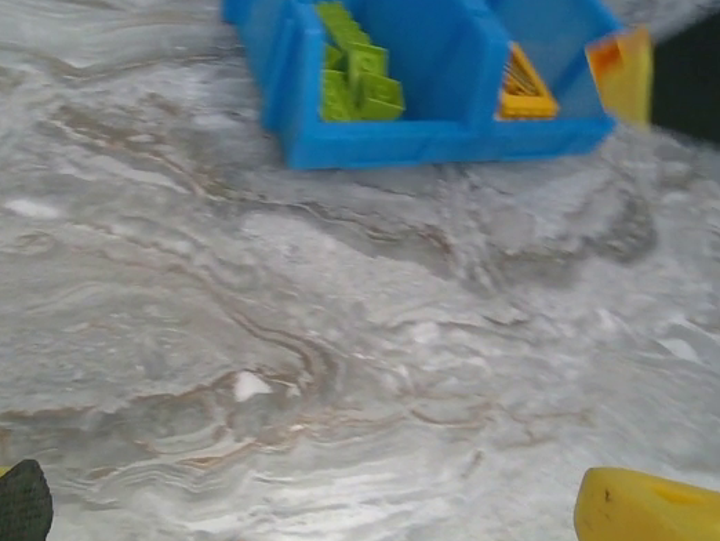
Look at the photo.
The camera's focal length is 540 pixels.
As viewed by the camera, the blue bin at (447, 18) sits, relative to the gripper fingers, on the right.
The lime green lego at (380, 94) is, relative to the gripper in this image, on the right.
